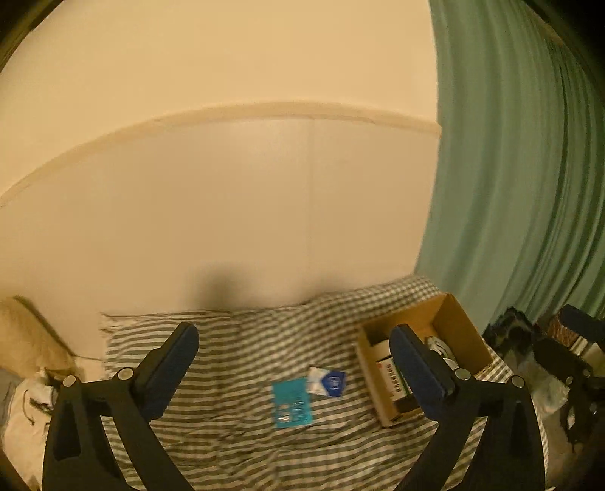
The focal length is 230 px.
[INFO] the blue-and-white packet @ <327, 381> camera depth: 386 millimetres
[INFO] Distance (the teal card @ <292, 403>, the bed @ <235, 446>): 133 millimetres
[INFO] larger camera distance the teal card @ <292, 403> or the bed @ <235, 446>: the teal card
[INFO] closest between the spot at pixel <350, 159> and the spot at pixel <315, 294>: the spot at pixel <350, 159>
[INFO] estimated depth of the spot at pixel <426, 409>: 64 millimetres
